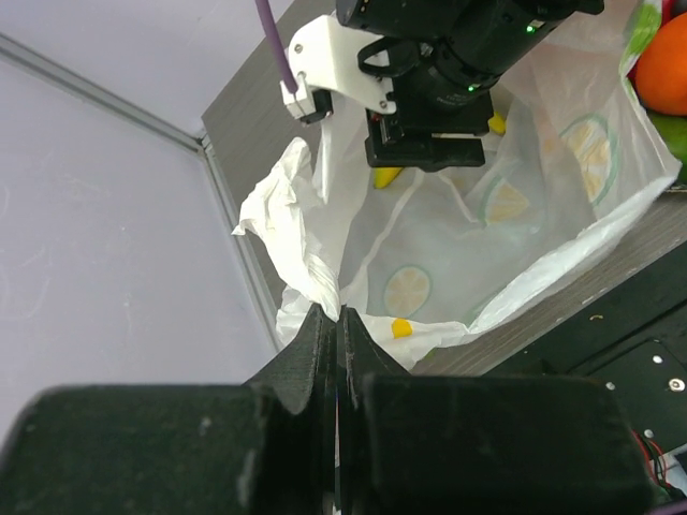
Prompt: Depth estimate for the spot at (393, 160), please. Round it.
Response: ~0.31 m.

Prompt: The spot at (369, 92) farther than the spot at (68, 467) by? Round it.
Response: ~0.25 m.

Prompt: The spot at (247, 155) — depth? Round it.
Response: ~0.72 m.

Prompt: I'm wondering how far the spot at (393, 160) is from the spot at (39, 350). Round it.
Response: ~0.37 m.

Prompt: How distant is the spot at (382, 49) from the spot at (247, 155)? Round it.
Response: ~0.48 m.

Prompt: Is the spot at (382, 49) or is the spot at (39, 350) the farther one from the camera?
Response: The spot at (39, 350).

